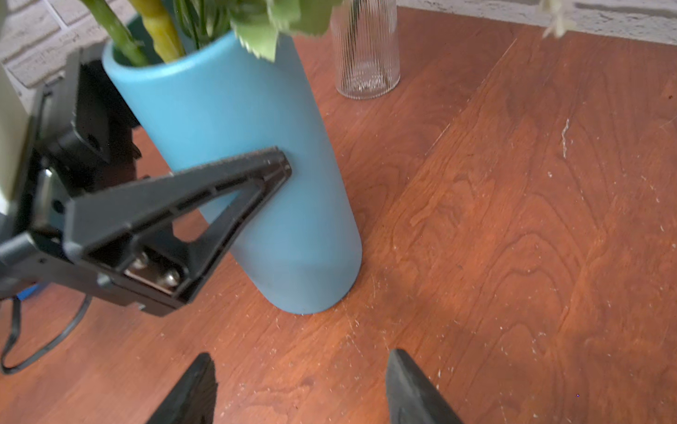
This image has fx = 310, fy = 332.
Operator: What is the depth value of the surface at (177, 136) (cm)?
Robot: 12.3 cm
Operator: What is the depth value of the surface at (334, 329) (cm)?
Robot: 25.3 cm
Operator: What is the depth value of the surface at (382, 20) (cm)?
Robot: 36.2 cm
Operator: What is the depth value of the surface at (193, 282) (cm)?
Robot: 13.7 cm
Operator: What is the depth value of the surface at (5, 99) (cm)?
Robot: 10.9 cm
